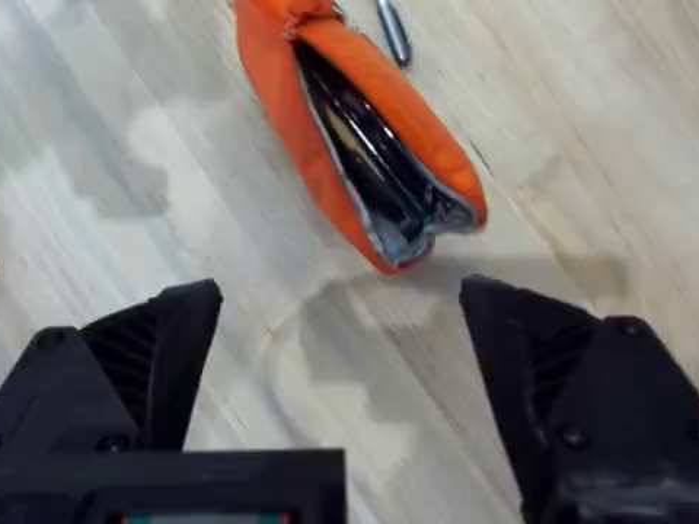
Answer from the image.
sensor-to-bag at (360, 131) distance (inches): 14.6
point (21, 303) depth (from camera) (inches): 17.6
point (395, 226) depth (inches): 14.8
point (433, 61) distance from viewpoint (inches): 15.8
